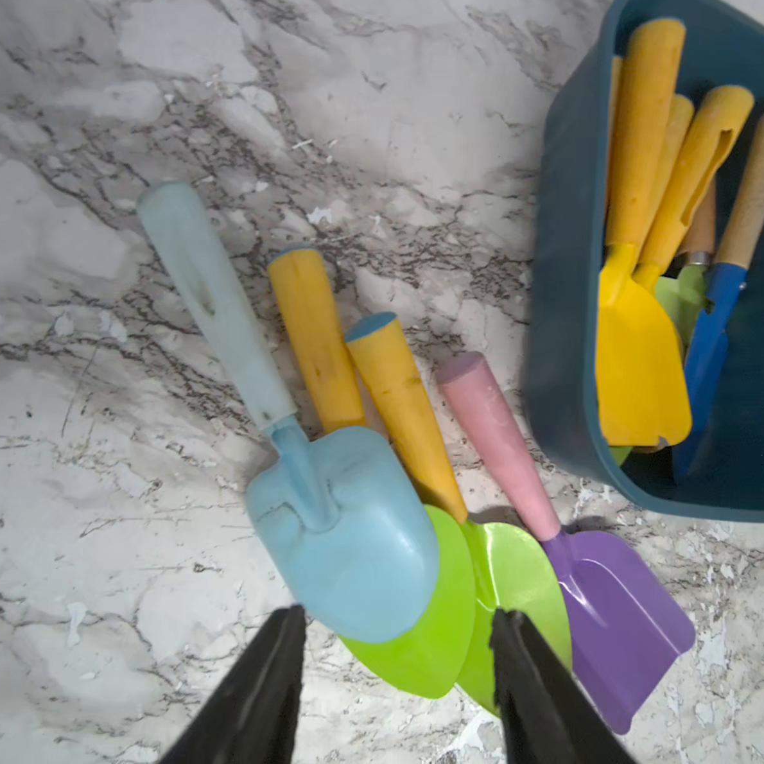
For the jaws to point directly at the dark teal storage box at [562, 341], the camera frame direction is up.
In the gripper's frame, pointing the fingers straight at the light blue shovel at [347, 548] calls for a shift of 2.0 centimetres to the left and 4.8 centimetres down.
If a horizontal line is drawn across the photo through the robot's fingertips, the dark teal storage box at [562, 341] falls above it.
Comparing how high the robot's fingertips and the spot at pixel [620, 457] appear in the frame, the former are lower.
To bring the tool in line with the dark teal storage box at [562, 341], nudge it right.
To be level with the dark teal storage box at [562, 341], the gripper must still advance 12.8 centimetres.
